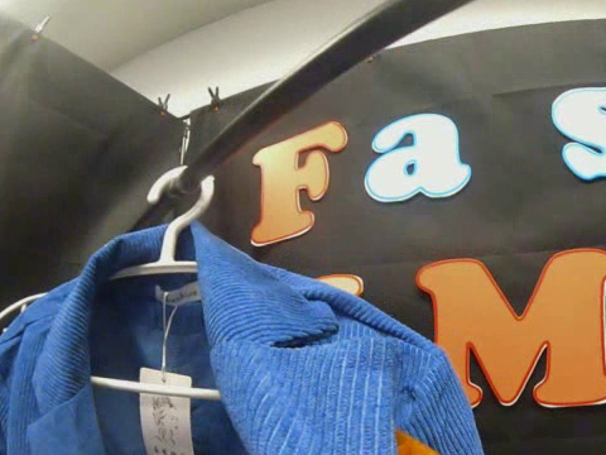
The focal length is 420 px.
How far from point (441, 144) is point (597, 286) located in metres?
0.491

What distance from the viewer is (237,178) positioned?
4.003ft

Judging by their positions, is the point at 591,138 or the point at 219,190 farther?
the point at 219,190

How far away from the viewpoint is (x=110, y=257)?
0.981 feet

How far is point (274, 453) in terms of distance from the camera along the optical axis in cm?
9.6

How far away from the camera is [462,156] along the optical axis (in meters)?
0.829

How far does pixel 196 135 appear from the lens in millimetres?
1368

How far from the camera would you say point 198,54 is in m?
1.889

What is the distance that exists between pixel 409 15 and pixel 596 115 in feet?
2.629

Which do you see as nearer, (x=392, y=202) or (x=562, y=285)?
(x=562, y=285)

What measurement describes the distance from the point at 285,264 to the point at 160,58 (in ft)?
6.109

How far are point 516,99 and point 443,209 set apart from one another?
0.348 meters

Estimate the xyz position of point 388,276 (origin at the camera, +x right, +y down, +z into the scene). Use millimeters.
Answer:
(183, 118, 848)

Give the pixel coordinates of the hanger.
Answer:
(119, 384)

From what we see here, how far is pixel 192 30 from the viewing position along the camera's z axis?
6.750ft

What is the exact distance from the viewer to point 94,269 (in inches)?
11.29

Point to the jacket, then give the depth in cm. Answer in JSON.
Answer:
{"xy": [313, 397], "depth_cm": 11.8}

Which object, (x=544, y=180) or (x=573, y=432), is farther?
(x=544, y=180)

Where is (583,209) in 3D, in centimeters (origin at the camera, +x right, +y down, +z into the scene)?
(53.3, -5.0, 63.9)
